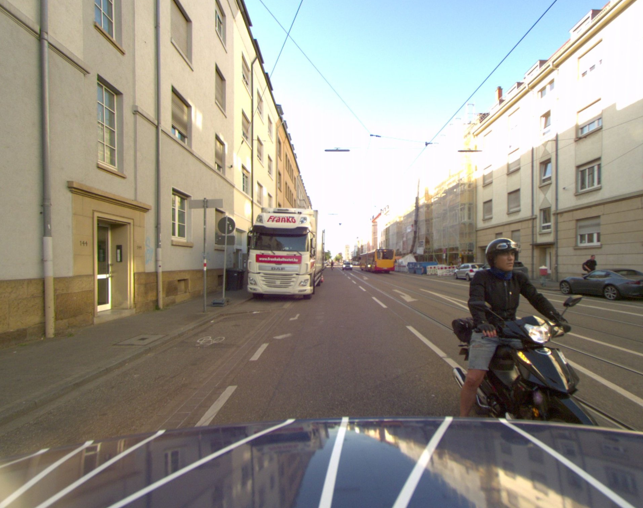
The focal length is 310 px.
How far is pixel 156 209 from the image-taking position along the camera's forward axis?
31.0 feet

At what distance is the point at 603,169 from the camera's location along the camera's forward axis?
15.5 metres

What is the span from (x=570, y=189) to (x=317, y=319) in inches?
746

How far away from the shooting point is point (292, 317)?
30.5ft

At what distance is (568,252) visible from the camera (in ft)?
58.8

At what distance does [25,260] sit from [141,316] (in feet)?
11.4

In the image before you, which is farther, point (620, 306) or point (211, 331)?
point (620, 306)

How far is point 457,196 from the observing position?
30.7 meters

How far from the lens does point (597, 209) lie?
625 inches

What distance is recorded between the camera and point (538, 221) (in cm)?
2081

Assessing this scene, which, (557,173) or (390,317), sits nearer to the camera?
(390,317)

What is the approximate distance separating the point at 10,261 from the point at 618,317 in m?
14.0

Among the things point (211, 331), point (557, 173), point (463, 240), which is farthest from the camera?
point (463, 240)

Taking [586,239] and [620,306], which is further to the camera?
[586,239]

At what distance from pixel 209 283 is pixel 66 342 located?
284 inches

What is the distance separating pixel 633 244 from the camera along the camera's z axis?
13.8m

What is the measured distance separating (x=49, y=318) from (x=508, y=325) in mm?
7414

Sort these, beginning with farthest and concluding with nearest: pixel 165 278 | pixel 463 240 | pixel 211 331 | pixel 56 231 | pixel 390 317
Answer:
pixel 463 240
pixel 165 278
pixel 390 317
pixel 211 331
pixel 56 231

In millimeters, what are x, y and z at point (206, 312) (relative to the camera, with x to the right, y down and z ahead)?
(-3517, 1828, 9792)

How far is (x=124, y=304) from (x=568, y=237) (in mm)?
22765

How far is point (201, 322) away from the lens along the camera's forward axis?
8.24 m

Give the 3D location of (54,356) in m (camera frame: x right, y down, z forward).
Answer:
(-4.35, 1.70, 5.37)

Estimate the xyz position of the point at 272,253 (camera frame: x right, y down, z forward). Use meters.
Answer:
(-1.78, 0.00, 11.68)
